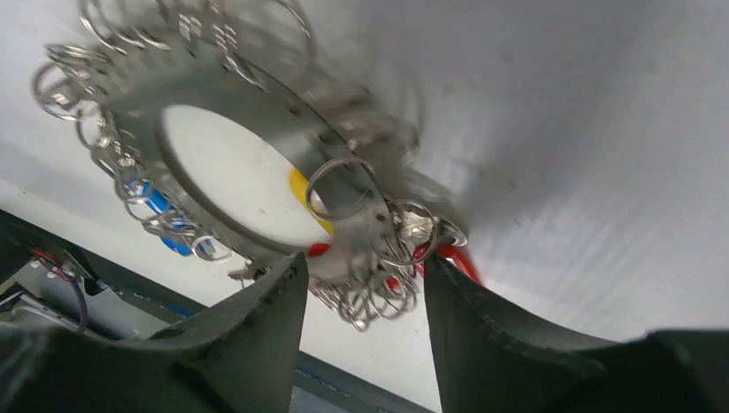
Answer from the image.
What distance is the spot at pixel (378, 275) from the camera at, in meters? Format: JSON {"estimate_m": 0.164}
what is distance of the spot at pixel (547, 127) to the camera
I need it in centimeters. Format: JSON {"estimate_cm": 9.9}
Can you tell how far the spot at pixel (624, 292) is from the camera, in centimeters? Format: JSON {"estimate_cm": 12.7}
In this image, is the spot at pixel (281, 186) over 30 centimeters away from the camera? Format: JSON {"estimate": false}
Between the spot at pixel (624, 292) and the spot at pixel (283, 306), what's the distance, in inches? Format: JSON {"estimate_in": 4.4}
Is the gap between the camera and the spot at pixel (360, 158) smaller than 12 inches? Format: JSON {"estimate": true}
